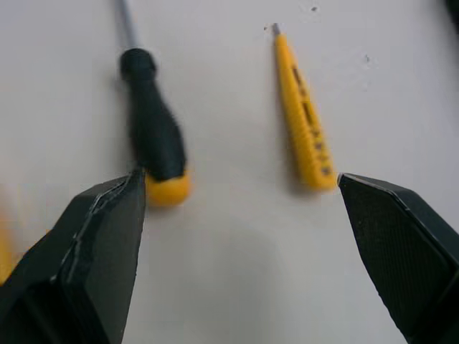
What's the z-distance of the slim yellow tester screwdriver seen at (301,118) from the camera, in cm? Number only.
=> 16.0
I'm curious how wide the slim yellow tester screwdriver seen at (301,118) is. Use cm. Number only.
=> 1.9
